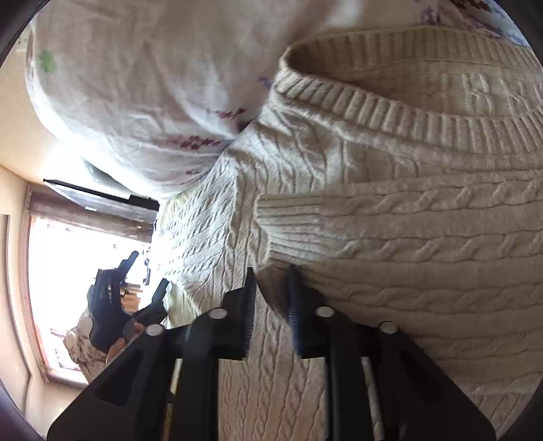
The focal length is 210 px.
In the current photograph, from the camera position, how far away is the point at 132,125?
0.563ft

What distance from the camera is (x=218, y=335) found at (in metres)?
0.062

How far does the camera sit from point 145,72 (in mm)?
122

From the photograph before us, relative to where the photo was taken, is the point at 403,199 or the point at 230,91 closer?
the point at 403,199

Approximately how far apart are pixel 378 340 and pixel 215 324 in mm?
59

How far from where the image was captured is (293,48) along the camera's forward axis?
11.3cm

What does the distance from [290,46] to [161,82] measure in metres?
0.112

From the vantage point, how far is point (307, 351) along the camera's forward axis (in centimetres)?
6.3

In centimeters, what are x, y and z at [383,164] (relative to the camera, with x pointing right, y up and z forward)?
(5.1, 2.5, 8.3)

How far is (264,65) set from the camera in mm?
129

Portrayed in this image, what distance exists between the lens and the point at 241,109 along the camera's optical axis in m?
0.166

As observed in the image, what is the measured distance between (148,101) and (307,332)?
0.718ft

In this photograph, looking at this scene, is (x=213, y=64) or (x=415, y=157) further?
(x=213, y=64)

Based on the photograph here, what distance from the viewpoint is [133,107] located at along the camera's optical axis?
0.501 ft

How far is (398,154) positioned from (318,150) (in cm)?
4.7

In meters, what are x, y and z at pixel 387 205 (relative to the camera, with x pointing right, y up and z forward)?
(0.049, 0.006, 0.079)

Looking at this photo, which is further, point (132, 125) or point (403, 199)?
point (132, 125)

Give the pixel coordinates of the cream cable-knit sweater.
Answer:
(390, 163)
